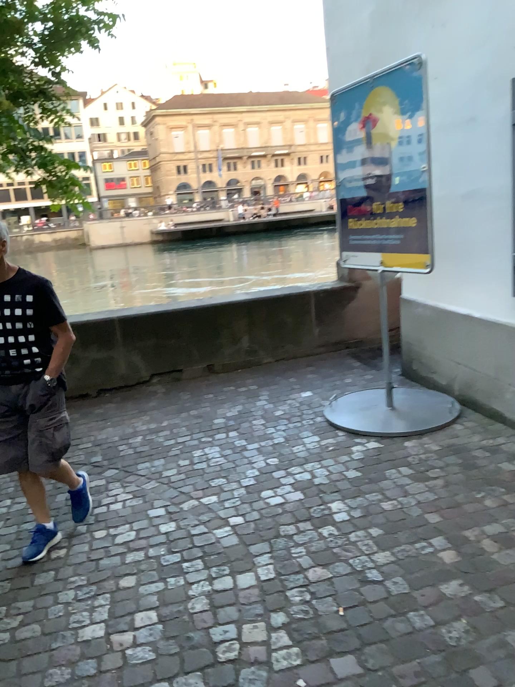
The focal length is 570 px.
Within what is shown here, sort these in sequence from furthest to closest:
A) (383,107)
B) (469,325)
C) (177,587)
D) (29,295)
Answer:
(469,325) > (383,107) > (29,295) > (177,587)

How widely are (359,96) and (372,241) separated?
0.99m

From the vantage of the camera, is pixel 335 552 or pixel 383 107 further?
pixel 383 107

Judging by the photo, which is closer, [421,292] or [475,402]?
[475,402]

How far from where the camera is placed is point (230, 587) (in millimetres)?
2332

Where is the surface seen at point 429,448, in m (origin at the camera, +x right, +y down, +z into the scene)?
(1.04, 0.68, 3.45)

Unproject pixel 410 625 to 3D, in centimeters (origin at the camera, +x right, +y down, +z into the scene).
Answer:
(54, 101, 201)

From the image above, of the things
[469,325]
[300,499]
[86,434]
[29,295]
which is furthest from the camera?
[86,434]

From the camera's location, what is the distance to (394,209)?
371 cm

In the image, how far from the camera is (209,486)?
332 centimetres

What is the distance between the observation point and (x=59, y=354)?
8.70 feet

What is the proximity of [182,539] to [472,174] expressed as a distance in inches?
112

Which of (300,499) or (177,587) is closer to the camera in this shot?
(177,587)

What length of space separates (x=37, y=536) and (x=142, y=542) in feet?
1.67

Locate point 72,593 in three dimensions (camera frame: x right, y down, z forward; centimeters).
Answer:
(-77, 108, 241)

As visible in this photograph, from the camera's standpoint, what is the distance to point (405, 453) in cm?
342

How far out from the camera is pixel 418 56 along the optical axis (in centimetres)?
346

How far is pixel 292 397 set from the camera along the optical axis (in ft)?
15.4

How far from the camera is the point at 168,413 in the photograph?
15.3ft

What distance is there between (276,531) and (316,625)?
686mm

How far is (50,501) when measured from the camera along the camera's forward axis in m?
3.33

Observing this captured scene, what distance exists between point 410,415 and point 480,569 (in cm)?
169

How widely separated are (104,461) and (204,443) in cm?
68
